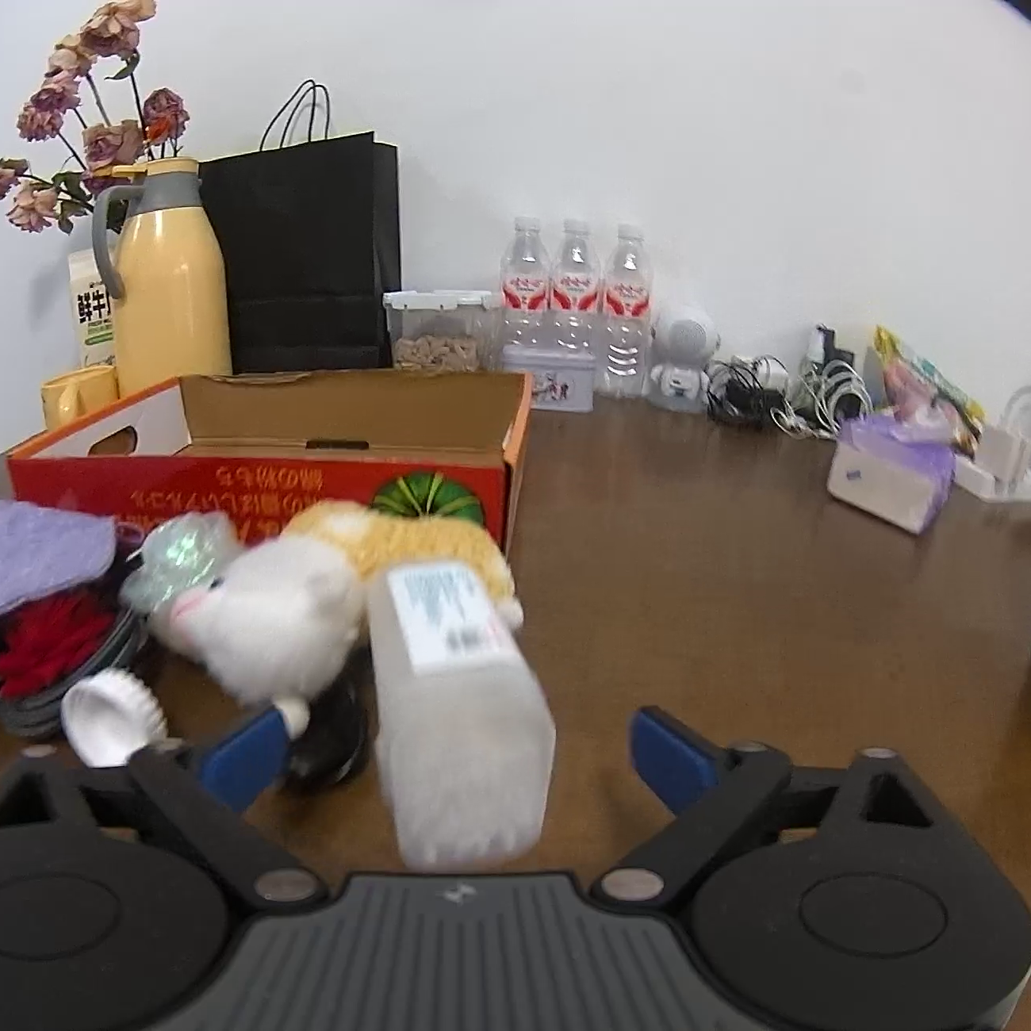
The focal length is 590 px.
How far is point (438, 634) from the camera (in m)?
0.160
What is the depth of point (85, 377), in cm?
54.8
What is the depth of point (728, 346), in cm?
68.7
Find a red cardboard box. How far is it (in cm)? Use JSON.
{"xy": [282, 420], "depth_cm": 50.0}
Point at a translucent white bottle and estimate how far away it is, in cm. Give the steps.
Location: (467, 735)
Edges: (379, 719), (547, 709)
Span in pixels = sqrt((547 - 379)**2 + (719 - 709)**2) = 168 px
Physical span ~ 4.3 cm
Distance from the camera = focal length * physical span / span in pixels = 590 * 4.3 / 168 = 15.1 cm
